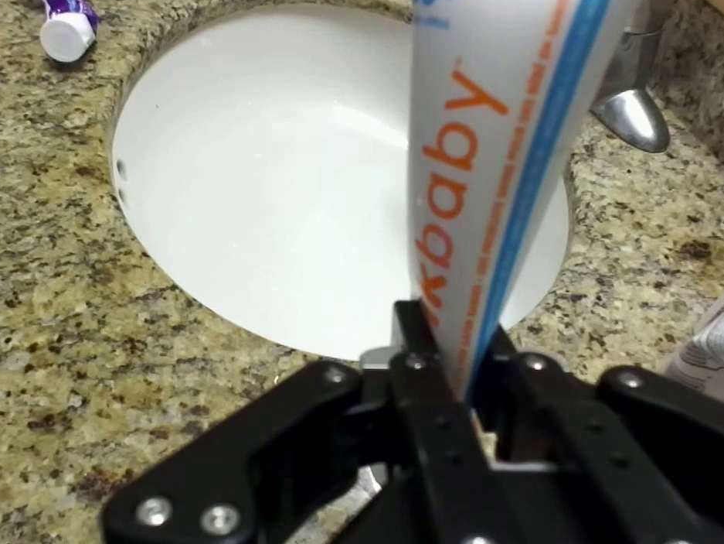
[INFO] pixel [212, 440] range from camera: 9.7 centimetres
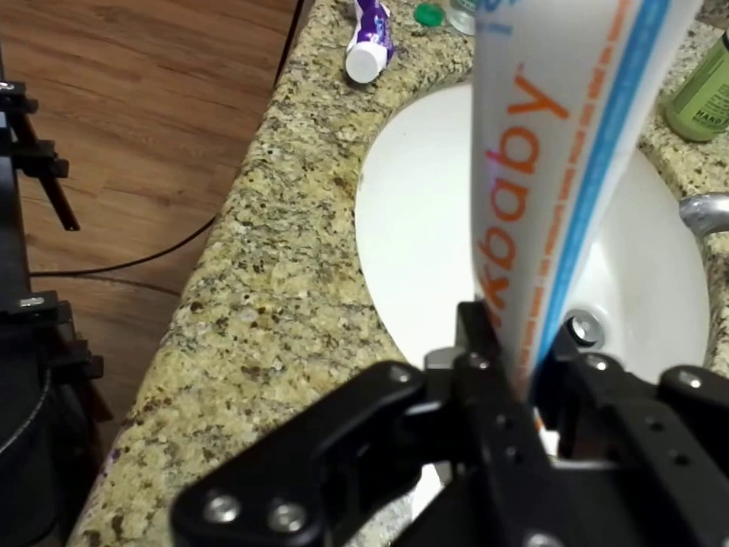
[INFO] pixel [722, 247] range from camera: 52.5 centimetres
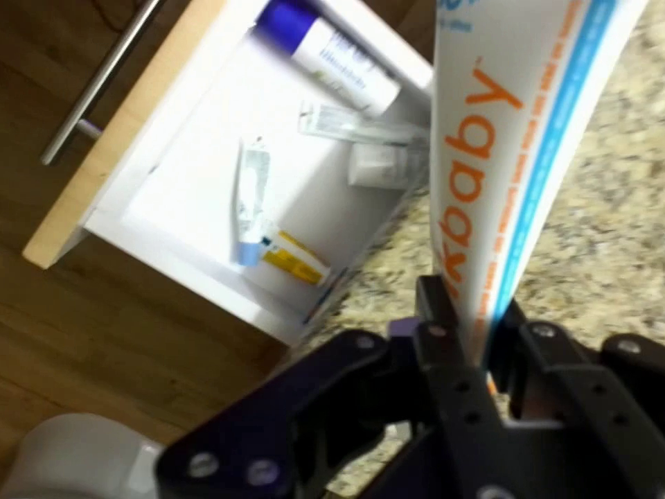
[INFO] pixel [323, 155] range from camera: 44.4 centimetres
